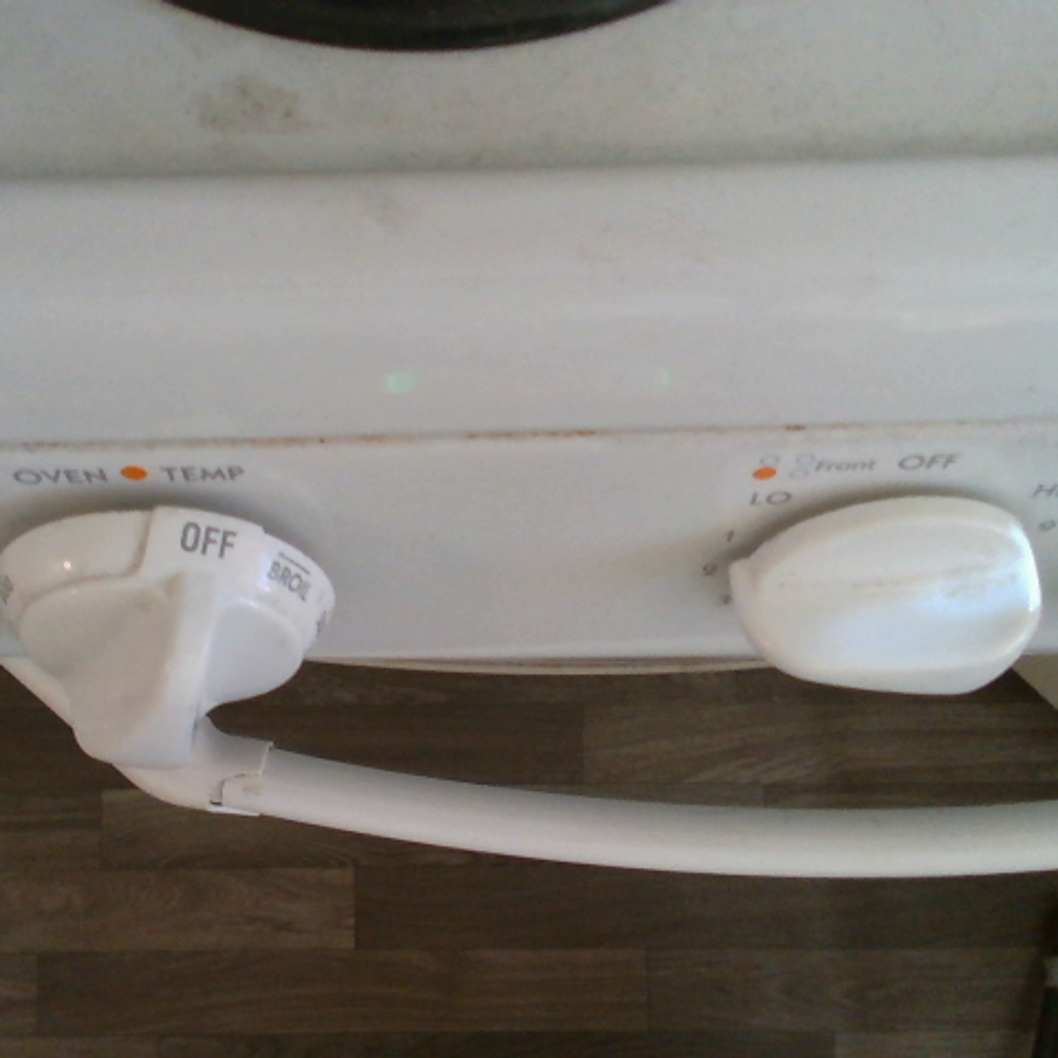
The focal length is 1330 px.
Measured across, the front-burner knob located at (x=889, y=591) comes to 3.4 cm.
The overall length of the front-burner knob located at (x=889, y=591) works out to 5.1 cm.
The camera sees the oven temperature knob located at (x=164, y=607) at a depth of 21.4 cm.
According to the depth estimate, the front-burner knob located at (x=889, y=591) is 22.7 cm from the camera.
